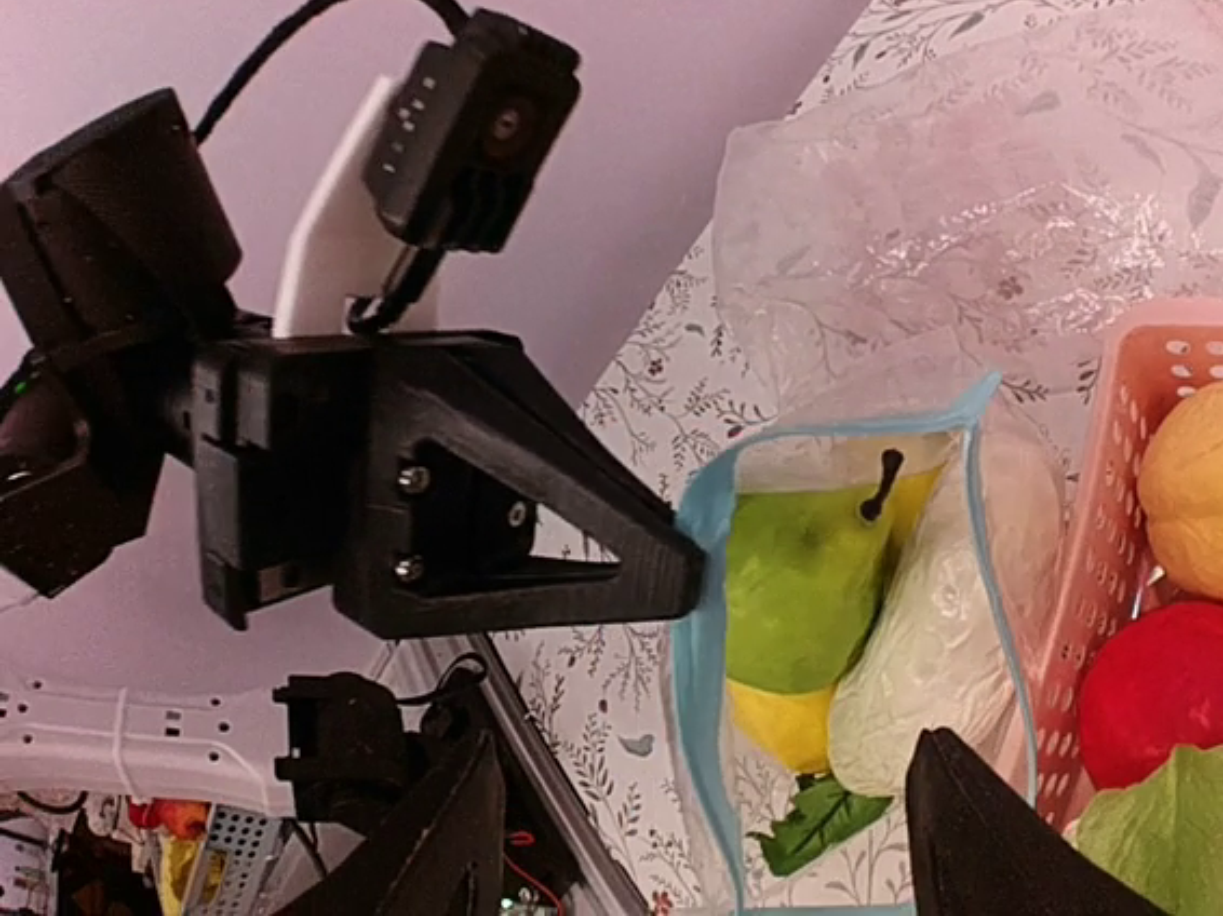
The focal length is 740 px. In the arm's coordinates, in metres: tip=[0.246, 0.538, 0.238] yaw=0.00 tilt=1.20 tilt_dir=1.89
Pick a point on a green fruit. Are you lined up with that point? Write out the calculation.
Green fruit: at (809, 549)
Spot straight below the gripper: (1052, 791)
Offset right in the picture ≈ -0.023 m
Offset up in the picture ≈ 0.066 m
Picture right, in the arm's axes = (cos(yaw), sin(yaw)) = (cos(0.00), sin(0.00)) = (1.000, 0.000)
Picture up, in the arm's axes = (-sin(yaw), cos(yaw)) = (0.000, 1.000)
Move = offset right × picture right + offset up × picture up = -0.023 × (1.000, 0.000) + 0.066 × (0.000, 1.000) = (-0.023, 0.066) m
Goal = tip + move = (0.246, 0.538) + (-0.023, 0.066) = (0.223, 0.604) m
Length of the move = √((-0.023)² + 0.066²) = 0.070 m
Lined up (within 0.02 m)? 0.070 ≥ 0.02, so no
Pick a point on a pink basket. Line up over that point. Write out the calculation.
Pink basket: at (1178, 344)
Spot straight below the gripper: (1052, 791)
Offset right in the picture ≈ 0.090 m
Offset up in the picture ≈ 0.124 m
Picture right, in the arm's axes = (cos(yaw), sin(yaw)) = (cos(0.00), sin(0.00)) = (1.000, 0.000)
Picture up, in the arm's axes = (-sin(yaw), cos(yaw)) = (0.000, 1.000)
Move = offset right × picture right + offset up × picture up = 0.090 × (1.000, 0.000) + 0.124 × (0.000, 1.000) = (0.090, 0.124) m
Goal = tip + move = (0.246, 0.538) + (0.090, 0.124) = (0.336, 0.662) m
Length of the move = √(0.090² + 0.124²) = 0.153 m
Lined up before moving (within 0.02 m)? 0.153 ≥ 0.02, so no
